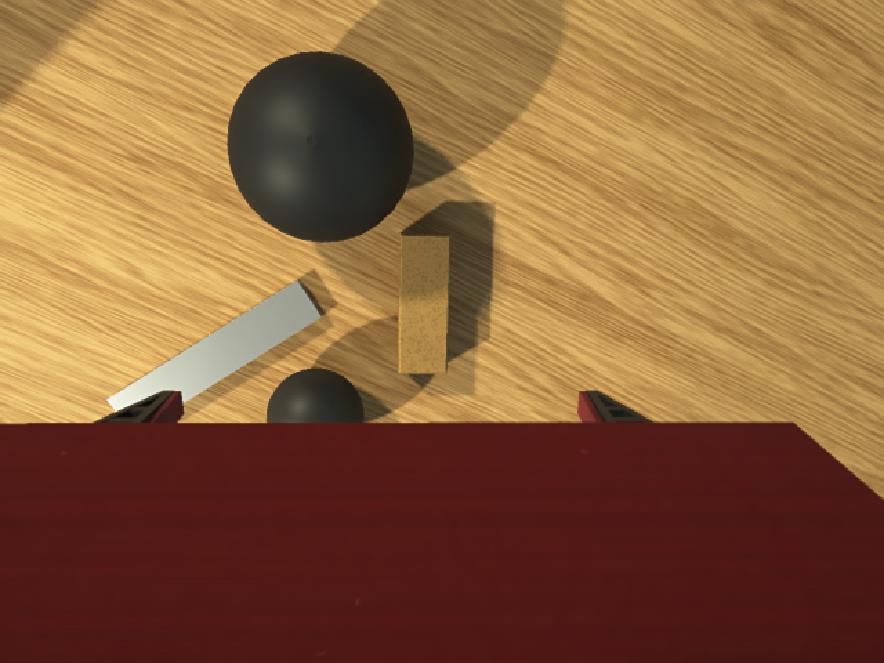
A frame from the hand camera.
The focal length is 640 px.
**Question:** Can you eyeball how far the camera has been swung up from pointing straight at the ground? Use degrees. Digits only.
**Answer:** 12

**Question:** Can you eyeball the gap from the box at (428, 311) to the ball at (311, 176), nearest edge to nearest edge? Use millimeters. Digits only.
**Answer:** 12

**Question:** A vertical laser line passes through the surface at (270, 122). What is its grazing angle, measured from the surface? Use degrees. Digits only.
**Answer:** 65

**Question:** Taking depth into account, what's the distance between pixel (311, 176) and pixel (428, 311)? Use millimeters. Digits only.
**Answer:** 81

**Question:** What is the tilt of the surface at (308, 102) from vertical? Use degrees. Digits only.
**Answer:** 67

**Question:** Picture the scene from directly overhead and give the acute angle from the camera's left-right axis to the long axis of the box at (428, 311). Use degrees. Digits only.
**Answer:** 88

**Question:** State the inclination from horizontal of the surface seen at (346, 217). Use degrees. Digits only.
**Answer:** 51

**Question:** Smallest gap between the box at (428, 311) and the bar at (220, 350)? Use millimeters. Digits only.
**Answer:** 33

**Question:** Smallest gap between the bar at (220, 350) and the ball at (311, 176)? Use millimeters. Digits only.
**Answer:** 26

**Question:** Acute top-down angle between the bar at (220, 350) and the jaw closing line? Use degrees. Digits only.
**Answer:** 32

